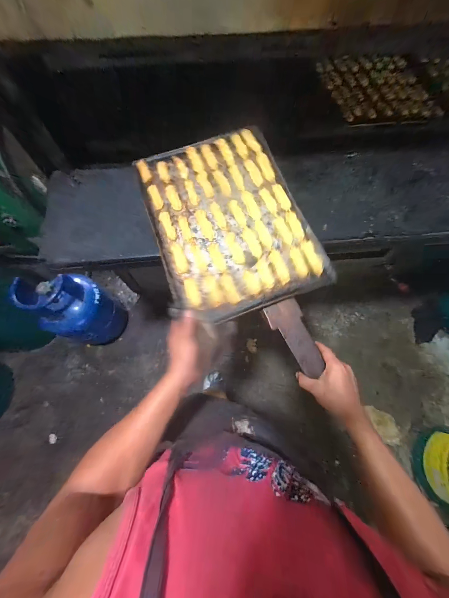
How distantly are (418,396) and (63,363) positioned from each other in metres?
1.934

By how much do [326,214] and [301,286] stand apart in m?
0.248

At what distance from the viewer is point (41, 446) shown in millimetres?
1180

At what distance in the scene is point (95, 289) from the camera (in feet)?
3.501

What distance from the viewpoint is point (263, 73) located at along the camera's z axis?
825 millimetres

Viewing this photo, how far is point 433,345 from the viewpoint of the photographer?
133.8 cm

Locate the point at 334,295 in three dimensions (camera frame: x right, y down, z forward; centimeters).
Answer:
(67.0, -1.9, 141.0)

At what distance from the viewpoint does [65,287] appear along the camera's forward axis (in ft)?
3.152

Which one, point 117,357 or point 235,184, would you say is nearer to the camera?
point 235,184

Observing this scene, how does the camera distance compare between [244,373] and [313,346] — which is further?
[244,373]

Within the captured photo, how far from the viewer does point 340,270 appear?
53.87 inches

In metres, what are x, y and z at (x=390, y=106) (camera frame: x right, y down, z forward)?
(0.505, -0.586, 0.702)

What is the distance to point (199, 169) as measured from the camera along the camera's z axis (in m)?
0.562

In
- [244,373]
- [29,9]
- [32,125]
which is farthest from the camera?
[244,373]

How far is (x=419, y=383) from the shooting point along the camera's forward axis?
123.6 cm

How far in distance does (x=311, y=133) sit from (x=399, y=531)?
1099 millimetres

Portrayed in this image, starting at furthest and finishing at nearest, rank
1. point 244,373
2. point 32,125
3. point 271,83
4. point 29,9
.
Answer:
point 244,373, point 271,83, point 32,125, point 29,9

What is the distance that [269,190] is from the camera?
1.789ft

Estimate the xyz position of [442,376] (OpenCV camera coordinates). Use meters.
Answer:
(1.187, 0.422, 1.257)

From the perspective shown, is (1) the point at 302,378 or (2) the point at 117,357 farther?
(2) the point at 117,357

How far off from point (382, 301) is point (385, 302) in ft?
0.058

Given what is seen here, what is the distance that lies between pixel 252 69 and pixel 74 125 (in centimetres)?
65.4

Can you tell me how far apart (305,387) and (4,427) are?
1575 mm
